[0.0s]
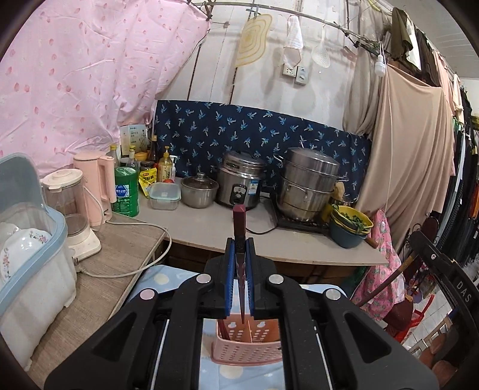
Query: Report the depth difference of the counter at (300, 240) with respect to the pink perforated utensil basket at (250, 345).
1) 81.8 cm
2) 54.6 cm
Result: 2
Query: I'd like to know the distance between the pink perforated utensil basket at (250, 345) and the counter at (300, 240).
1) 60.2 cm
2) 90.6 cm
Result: 1
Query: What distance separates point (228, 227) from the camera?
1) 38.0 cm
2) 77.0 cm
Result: 2
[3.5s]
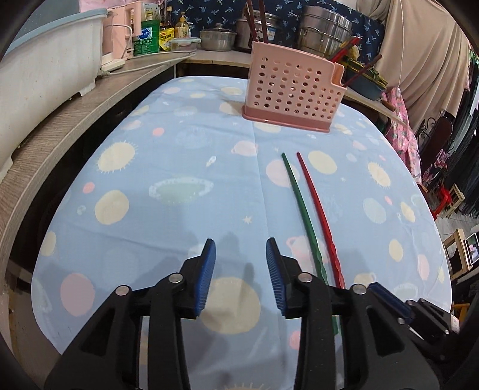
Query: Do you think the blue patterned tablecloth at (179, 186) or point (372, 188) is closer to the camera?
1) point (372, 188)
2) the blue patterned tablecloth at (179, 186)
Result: 2
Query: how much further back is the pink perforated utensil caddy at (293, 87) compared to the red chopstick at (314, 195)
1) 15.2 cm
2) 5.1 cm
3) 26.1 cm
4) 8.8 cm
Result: 2
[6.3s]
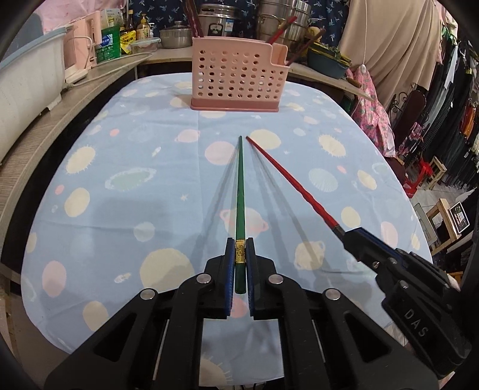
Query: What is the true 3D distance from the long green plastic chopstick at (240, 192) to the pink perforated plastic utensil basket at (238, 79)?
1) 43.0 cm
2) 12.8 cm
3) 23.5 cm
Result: 3
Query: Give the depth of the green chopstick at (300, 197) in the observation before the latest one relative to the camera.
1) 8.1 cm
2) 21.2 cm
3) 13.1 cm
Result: 2
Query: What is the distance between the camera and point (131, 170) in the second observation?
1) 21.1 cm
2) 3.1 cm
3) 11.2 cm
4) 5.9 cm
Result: 1
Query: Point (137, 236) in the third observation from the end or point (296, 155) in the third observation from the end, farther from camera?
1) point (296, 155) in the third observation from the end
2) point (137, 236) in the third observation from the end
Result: 1
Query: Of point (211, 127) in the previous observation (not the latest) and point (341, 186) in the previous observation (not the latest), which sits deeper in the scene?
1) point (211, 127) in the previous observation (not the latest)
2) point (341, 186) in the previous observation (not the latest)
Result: 1
